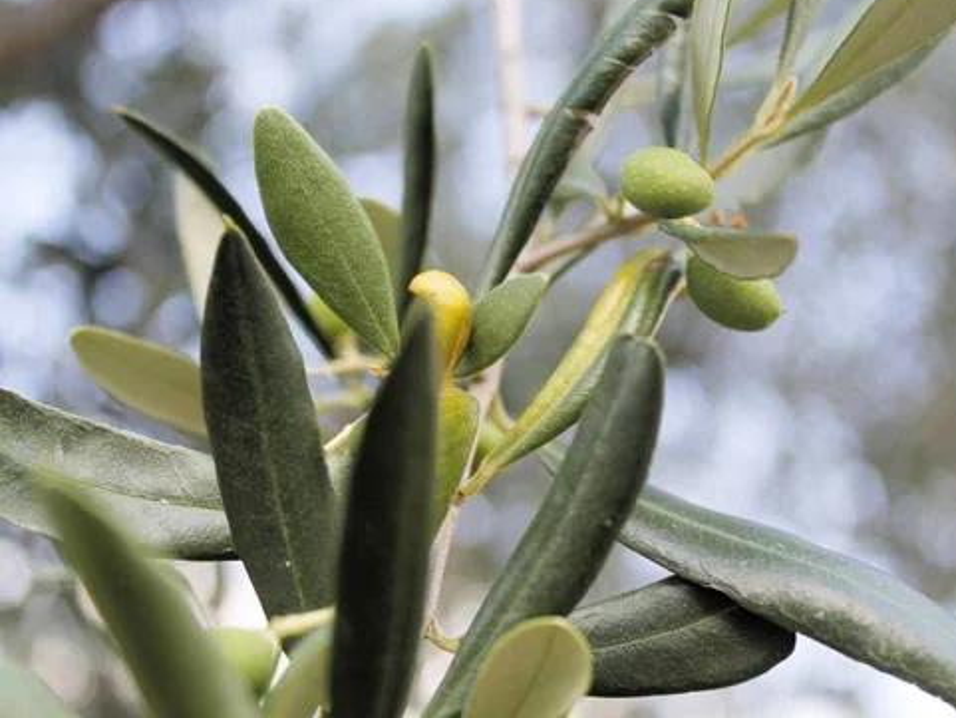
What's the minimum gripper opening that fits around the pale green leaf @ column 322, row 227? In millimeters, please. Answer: ~13 mm.
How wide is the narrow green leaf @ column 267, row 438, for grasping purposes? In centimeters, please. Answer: ~1.4 cm.
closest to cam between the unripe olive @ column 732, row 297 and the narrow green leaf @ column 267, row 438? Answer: The narrow green leaf.
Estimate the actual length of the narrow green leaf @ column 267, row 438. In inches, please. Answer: ~1.9 in.
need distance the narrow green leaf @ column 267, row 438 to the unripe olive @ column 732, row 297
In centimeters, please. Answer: ~8.0 cm.
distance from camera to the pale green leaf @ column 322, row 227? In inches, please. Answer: ~9.0 in.
